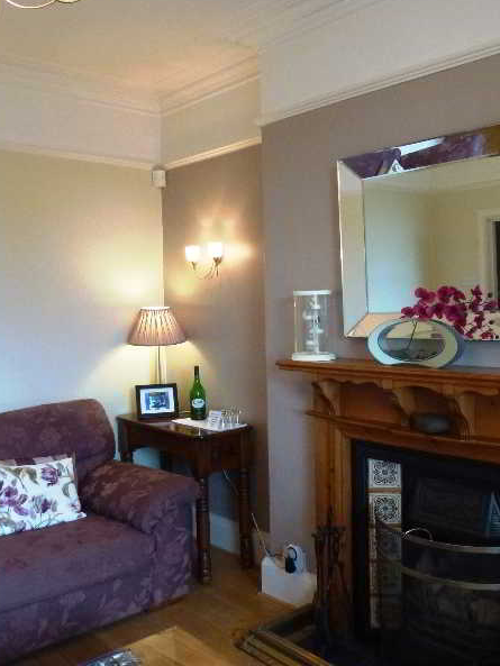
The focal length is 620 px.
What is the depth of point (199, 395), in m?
3.692
